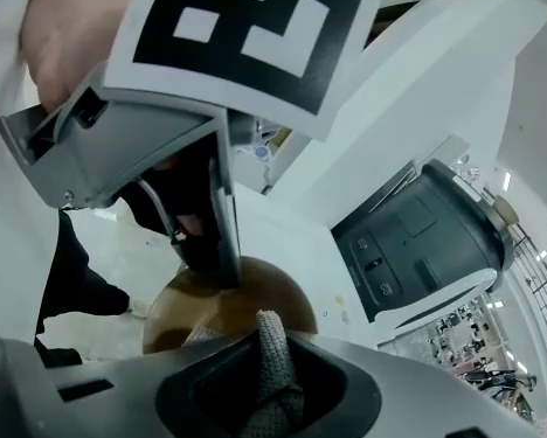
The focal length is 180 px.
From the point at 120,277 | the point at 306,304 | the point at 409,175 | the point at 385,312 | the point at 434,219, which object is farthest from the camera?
the point at 409,175

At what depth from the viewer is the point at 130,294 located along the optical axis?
29.69 inches

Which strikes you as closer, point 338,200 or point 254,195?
point 254,195

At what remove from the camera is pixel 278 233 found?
564 mm

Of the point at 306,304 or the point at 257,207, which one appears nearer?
the point at 306,304

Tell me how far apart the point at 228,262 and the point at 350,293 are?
0.52m

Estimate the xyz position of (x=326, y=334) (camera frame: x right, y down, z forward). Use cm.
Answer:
(14.9, 31.5, 41.0)

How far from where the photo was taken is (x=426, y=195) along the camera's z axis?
0.59 meters

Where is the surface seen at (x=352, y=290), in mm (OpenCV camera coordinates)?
(260, 227, 515)

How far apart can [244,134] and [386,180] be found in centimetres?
69.2

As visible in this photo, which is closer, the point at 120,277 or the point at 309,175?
the point at 309,175

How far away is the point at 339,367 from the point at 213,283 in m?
0.10

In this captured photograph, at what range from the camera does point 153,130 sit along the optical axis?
51 mm

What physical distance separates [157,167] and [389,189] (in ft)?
4.02

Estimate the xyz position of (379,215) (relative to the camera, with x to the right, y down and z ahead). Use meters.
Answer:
(0.483, -0.027, 0.744)

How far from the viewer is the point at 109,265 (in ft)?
2.64

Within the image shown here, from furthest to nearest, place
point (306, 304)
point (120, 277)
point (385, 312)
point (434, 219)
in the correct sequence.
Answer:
point (120, 277)
point (434, 219)
point (385, 312)
point (306, 304)

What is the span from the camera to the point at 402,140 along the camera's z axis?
0.49 metres

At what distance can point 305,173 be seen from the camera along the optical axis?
63.3 centimetres

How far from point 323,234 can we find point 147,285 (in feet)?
3.22

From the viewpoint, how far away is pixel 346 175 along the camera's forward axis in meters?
0.57

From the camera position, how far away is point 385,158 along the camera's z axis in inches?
21.15

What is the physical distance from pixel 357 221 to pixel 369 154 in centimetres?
39.1
